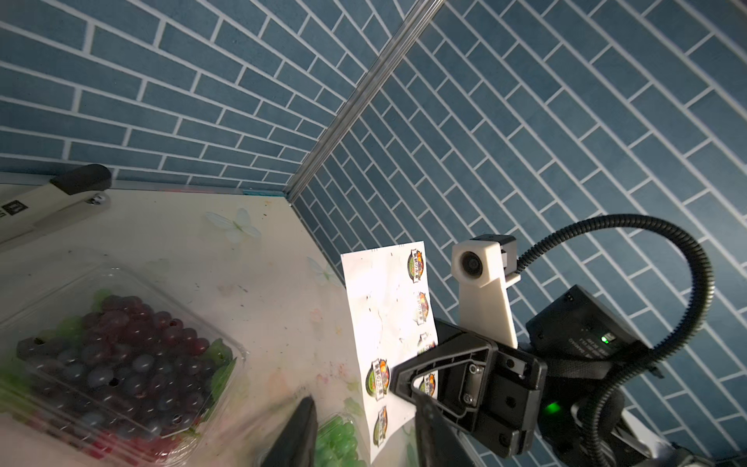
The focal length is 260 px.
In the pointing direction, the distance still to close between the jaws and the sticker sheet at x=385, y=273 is 89 millimeters.
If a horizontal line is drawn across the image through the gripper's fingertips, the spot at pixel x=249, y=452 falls below it.
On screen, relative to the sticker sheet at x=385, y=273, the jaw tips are lower.
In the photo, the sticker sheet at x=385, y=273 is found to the right of the gripper.
